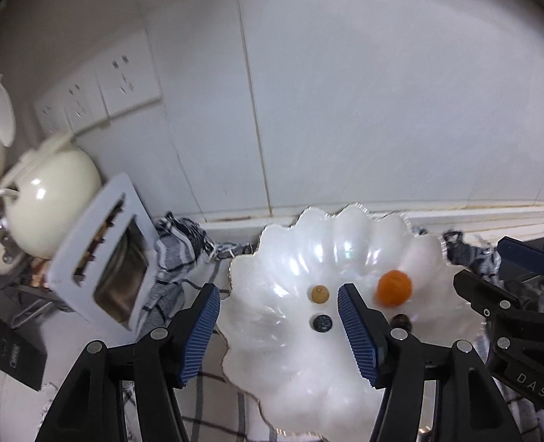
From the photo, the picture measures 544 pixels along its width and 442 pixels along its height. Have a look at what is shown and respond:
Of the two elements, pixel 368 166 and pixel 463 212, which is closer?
pixel 368 166

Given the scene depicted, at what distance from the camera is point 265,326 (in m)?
0.253

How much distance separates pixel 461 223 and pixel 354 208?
225 millimetres

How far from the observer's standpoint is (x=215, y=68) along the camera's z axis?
0.715 feet

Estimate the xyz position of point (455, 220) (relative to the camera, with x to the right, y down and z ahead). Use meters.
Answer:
(0.316, -0.002, 0.321)

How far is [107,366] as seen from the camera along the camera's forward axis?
0.055m

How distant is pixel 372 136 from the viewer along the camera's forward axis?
0.263 m

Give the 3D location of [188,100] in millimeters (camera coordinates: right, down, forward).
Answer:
(-99, -142, 243)

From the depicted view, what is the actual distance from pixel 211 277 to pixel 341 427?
0.267 meters

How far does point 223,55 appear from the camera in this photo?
20.8 centimetres

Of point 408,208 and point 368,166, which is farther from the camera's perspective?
point 408,208

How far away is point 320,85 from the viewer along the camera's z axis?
22.8cm

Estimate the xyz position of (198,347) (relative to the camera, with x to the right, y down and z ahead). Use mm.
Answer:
(-29, 50, 82)

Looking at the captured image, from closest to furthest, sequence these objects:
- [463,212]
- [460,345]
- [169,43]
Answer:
[460,345]
[169,43]
[463,212]

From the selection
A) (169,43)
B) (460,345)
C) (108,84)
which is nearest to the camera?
(460,345)

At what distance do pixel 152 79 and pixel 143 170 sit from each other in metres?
0.137

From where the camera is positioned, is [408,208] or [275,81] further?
[408,208]

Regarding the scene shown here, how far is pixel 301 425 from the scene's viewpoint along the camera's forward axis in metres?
0.141

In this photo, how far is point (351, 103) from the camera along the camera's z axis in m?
0.238

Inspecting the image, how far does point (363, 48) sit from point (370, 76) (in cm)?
3.5

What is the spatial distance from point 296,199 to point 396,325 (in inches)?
8.43

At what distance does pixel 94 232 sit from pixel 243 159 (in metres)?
0.205

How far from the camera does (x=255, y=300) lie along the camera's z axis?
0.263 m
